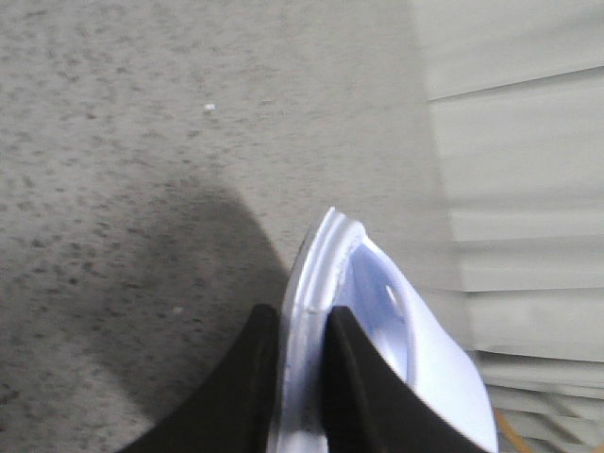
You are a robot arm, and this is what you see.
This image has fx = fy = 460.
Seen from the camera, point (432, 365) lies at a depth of 15.2 cm.
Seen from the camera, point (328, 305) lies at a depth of 10.5 cm.
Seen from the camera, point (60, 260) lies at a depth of 13.7 cm.
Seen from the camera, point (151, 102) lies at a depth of 17.0 cm.
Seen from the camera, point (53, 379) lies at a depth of 13.4 cm.
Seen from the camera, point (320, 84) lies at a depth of 29.7 cm.
